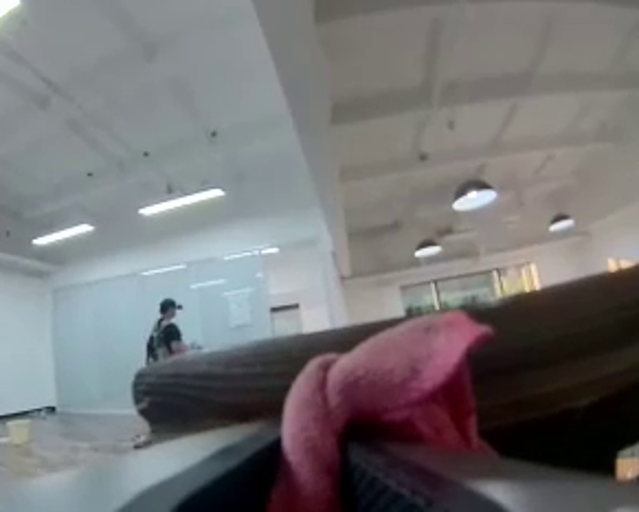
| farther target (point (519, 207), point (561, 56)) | point (519, 207) |
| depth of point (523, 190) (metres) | 6.70 |
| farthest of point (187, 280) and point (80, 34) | point (187, 280) |
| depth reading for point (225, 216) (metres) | 5.05 |
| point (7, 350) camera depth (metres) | 3.91 |
